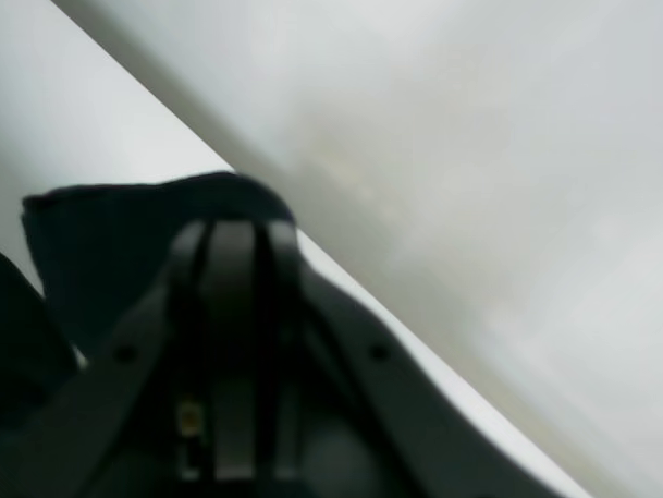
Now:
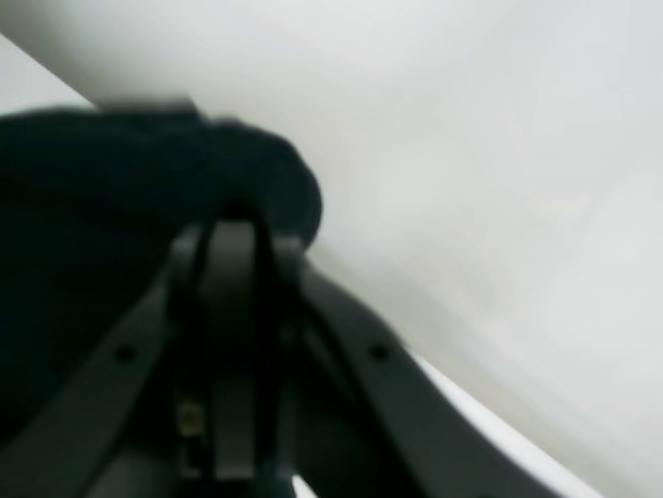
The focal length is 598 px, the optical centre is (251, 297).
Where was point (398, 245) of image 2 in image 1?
[451, 262]
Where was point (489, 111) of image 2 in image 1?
[566, 135]
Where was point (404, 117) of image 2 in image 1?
[474, 133]
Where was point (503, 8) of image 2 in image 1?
[595, 30]
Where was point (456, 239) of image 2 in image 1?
[513, 262]
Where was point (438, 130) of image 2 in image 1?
[508, 149]
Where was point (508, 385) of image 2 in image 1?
[548, 414]
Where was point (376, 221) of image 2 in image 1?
[430, 236]
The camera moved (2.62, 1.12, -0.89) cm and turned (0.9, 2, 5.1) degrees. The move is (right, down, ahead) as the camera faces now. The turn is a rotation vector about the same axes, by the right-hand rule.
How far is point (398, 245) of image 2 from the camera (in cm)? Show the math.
Match in image 1: (451, 262)
Lens distortion: small
Corrected for the turn = (451, 262) rotated by (-0.9, -2, -5.1) degrees = (424, 255)
Parallax in x = 424 - 398 = 26 px
Pixels from centre = 424 - 251 = 173 px
Depth = (focal length * move right - pixels from centre * move ahead) / parallax = (598 * 2.62 - 173 * (-0.89)) / 26 = (1566.76 - (-153.97)) / 26 = 1720.73 / 26 = 66.2 cm
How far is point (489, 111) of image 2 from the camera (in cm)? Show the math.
Match in image 1: (566, 135)
Lens distortion: small
Corrected for the turn = (566, 135) rotated by (-0.9, -2, -5.1) degrees = (524, 122)
Parallax in x = 524 - 489 = 35 px
Pixels from centre = 524 - 251 = 273 px
Depth = (focal length * move right - pixels from centre * move ahead) / parallax = (598 * 2.62 - 273 * (-0.89)) / 35 = (1566.76 - (-242.97)) / 35 = 1809.73 / 35 = 51.7 cm
